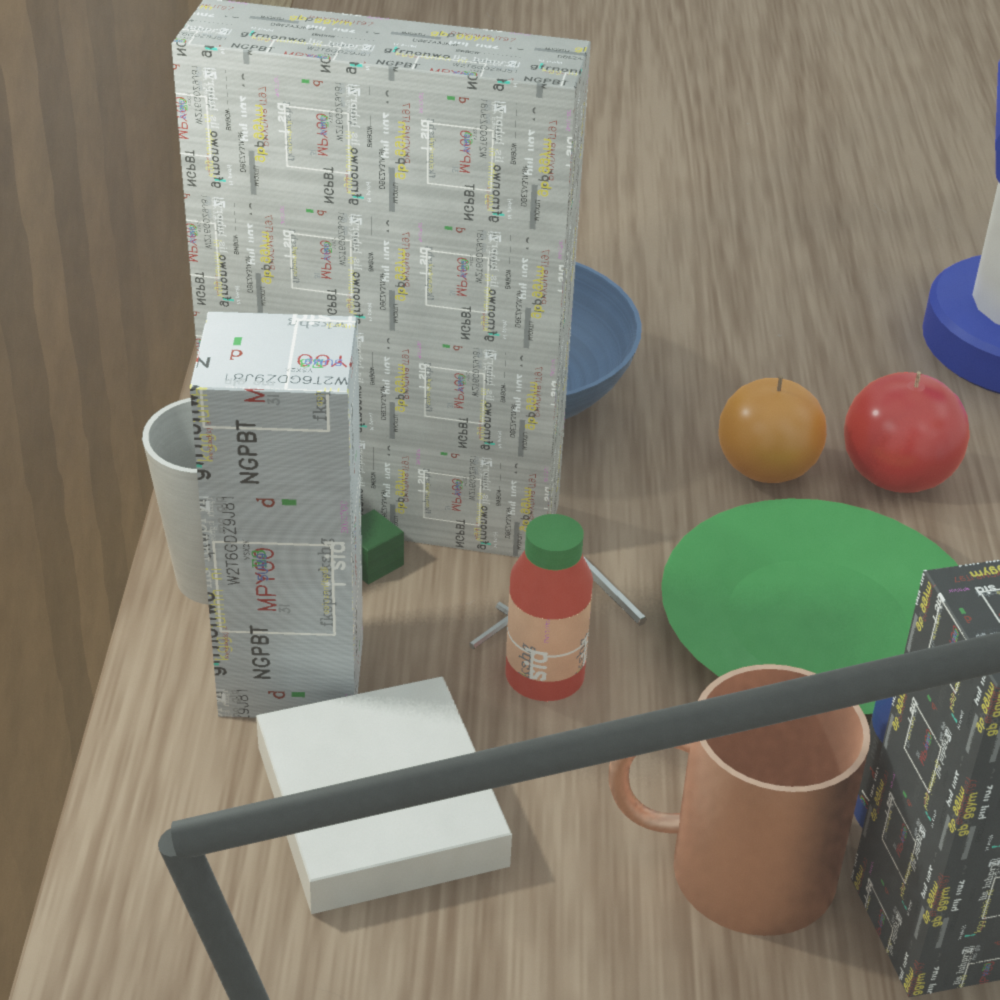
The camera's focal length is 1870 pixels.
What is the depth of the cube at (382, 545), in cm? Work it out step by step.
Physical span: about 3.5 cm
Endpoints: (382, 515), (382, 576)
Apparent span = 576 - 515 = 61 px
Depth = focal length * physical span / apparent span = 1870 * 3.5 / 61 = 107.3 cm
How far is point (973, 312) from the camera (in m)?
1.262
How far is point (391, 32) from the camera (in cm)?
94.9
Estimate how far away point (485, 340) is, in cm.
101.0
